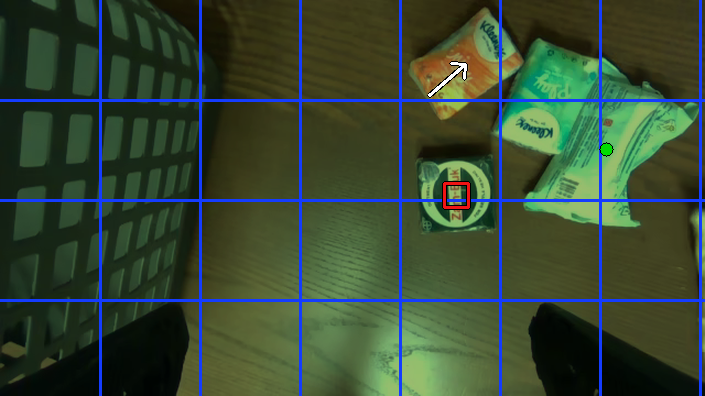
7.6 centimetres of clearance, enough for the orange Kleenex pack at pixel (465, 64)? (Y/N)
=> Y
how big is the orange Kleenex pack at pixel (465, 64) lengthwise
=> About 7 centimetres
